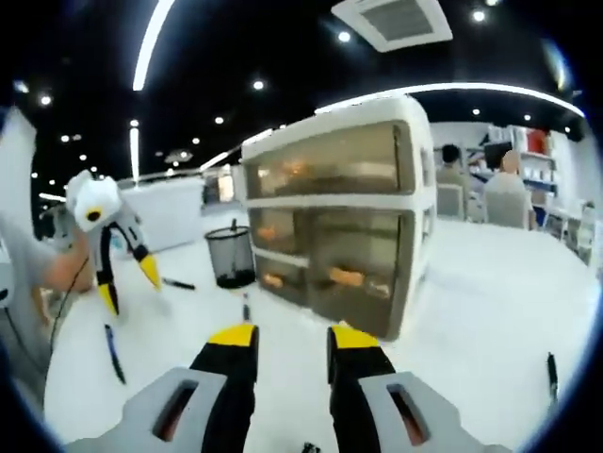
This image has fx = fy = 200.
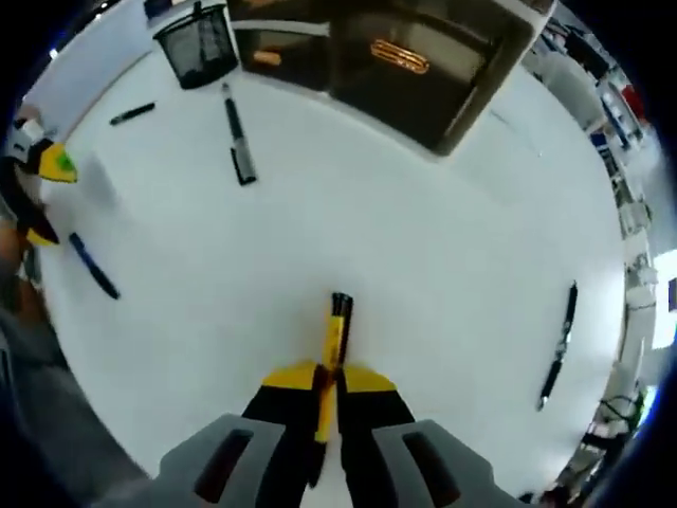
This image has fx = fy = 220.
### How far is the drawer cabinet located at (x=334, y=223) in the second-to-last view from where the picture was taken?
18.1 centimetres

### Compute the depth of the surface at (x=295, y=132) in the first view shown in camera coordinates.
18.8 centimetres

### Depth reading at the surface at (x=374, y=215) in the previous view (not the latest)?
15.1 centimetres

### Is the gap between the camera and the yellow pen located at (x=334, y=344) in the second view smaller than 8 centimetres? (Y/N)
N

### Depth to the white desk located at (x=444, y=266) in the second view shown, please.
13.6 centimetres

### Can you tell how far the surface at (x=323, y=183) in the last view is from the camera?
14.3 centimetres

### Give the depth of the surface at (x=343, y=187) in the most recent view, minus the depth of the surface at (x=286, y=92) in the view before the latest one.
-267.8 centimetres

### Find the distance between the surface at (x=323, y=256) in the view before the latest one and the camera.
19.9 centimetres

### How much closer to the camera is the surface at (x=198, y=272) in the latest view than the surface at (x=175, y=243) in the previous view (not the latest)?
53.3 centimetres

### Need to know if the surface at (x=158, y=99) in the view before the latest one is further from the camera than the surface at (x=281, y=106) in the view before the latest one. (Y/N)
N

